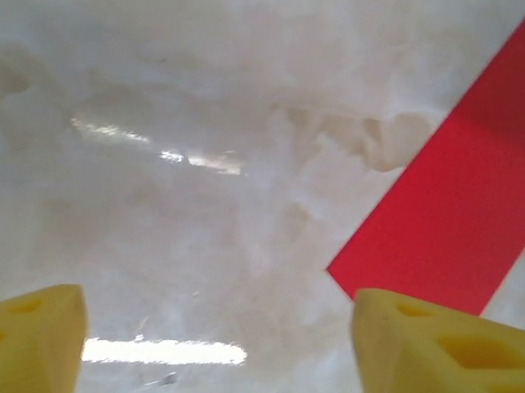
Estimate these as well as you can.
[request] Along the line the hand is pointing, how far ahead of the fingertips does the red strip lie?
[reply] Roughly 3.8 inches
[request] If I wanted my jaws lined up with the red strip, how far would I slide sideways?
[reply] 4.3 inches right
